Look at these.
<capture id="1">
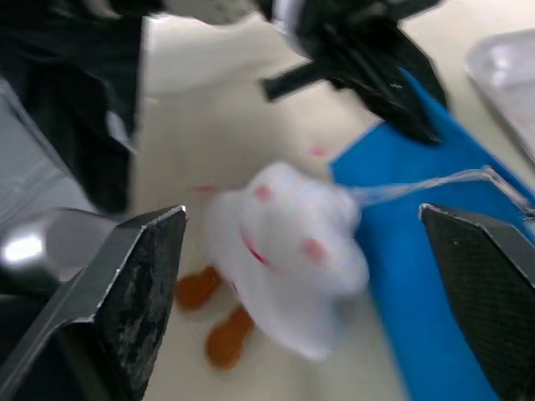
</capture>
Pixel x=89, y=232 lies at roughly 361 millimetres from the camera.
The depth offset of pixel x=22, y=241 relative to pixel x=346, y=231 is 160 millimetres.
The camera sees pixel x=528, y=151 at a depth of 217 millimetres.
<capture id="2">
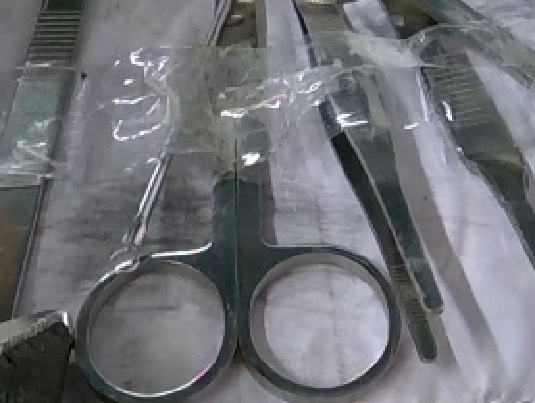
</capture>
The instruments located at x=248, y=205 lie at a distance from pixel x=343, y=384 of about 35 millimetres.
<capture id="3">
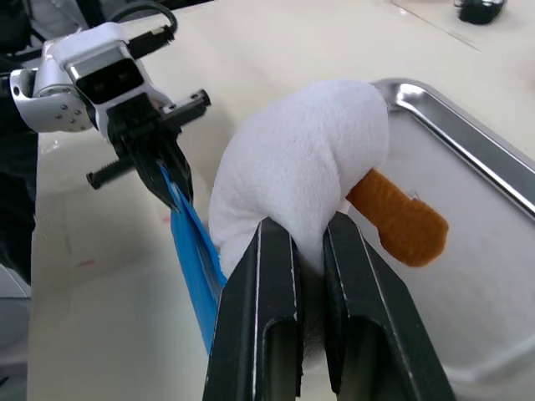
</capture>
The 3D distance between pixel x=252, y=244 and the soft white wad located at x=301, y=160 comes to 25 millimetres.
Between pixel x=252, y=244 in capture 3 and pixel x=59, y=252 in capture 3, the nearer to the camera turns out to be pixel x=252, y=244 in capture 3.
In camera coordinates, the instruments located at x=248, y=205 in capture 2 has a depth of 118 millimetres.
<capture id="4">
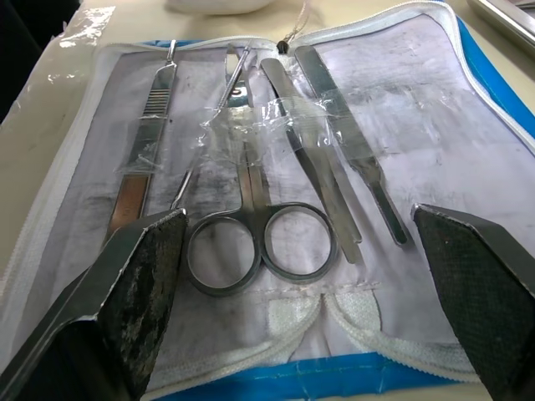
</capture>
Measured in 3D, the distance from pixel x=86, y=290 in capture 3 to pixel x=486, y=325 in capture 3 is 309 millimetres.
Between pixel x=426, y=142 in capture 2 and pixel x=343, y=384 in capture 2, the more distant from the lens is pixel x=426, y=142 in capture 2.
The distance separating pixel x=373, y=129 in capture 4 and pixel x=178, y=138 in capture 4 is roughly 75 millimetres.
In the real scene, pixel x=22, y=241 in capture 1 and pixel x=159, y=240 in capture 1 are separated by 313 millimetres, point to point.
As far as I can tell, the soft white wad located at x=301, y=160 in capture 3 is 83 millimetres from the camera.
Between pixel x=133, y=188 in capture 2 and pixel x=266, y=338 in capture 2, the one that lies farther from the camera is pixel x=133, y=188 in capture 2.
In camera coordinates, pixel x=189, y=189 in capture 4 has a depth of 112 millimetres.
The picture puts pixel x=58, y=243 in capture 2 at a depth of 114 millimetres.
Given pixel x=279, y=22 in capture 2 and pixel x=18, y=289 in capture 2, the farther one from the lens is pixel x=279, y=22 in capture 2.
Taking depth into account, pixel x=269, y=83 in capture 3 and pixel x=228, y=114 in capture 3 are 83 millimetres apart.
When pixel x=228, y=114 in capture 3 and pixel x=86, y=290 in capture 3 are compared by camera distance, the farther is pixel x=228, y=114 in capture 3.
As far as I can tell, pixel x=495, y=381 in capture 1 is 69 millimetres from the camera.
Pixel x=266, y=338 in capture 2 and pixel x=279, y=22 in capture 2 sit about 78 millimetres from each other.
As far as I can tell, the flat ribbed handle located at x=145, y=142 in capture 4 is 126 millimetres from the camera.
